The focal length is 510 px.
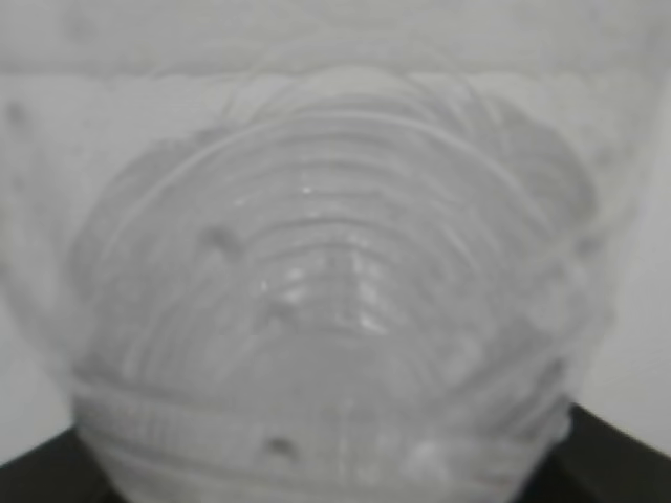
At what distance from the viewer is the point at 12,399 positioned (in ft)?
0.752

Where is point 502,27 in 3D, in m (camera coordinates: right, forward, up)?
(0.117, 0.368, 0.145)

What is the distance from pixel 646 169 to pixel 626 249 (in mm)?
68

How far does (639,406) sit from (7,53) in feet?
1.798

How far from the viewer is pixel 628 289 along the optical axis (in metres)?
0.232

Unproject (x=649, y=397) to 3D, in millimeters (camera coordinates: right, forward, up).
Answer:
(117, 194, -62)

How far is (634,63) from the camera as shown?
35.9 centimetres

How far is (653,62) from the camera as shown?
0.358 metres

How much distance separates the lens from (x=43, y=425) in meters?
0.218

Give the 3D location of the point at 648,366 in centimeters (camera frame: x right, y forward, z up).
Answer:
(12.2, 20.4, -5.3)

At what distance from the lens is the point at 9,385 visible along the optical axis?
236 millimetres

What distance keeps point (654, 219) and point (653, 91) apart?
0.127 metres

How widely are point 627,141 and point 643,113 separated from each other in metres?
0.033

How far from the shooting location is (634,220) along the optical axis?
0.861ft

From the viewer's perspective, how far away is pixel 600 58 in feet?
1.187

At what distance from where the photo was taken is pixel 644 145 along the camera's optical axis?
1.000ft
